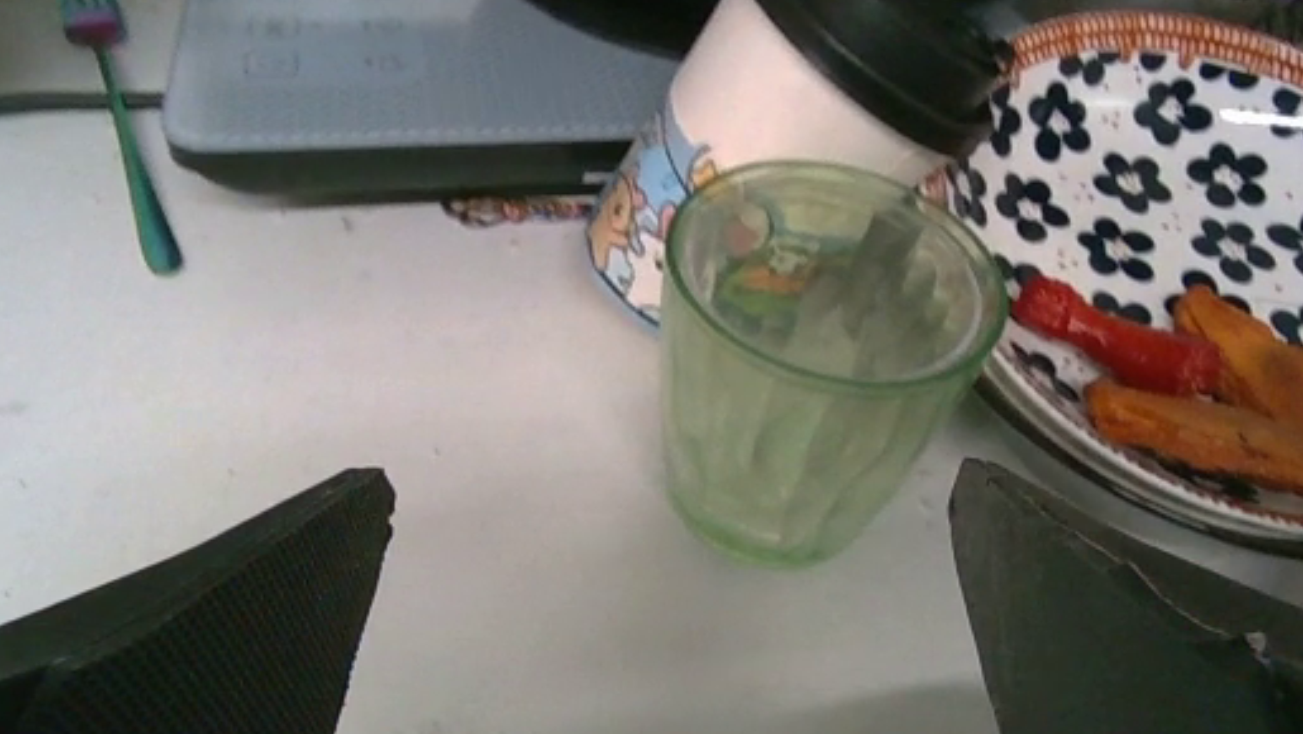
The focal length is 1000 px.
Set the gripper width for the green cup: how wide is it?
about 7.3 centimetres
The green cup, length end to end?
about 10.9 centimetres
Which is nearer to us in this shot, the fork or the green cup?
the green cup
